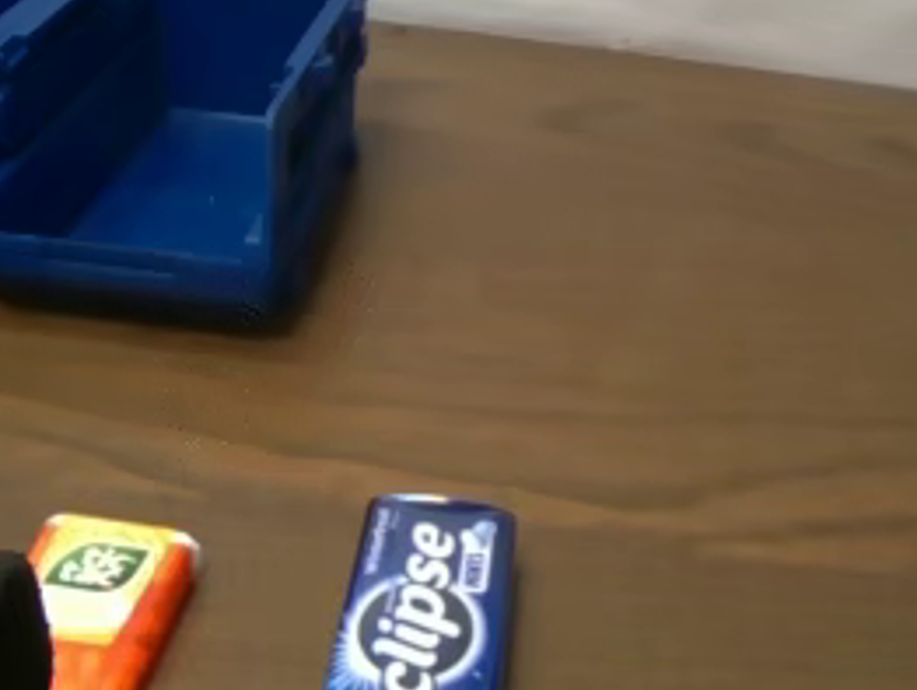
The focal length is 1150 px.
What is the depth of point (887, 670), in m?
0.296
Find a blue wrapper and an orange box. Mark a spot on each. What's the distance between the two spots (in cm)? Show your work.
Blue wrapper: pixel (418, 656), depth ≈ 25.3 cm
Orange box: pixel (148, 572), depth ≈ 27.0 cm
Difference in the image plane ≈ 6.8 cm
Depth difference = 27.0 − 25.3 = 1.7 cm
Straight-line distance = √(difference in the image plane² + depth difference²) = √(6.8² + 1.7²) = 7.0 cm
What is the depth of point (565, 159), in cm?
51.1
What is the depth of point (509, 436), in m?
0.355
